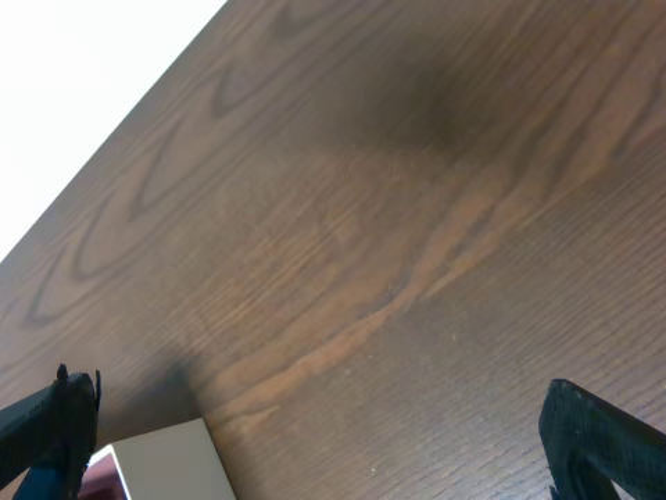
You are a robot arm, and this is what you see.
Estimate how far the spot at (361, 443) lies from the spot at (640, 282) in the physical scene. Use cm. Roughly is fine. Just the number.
20
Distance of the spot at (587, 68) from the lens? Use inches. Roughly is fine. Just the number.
11
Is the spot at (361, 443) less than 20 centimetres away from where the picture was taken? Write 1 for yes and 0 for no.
0
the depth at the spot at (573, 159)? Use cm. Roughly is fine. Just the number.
28
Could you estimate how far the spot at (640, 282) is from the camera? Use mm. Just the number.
256
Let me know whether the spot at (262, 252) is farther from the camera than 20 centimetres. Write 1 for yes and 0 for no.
1
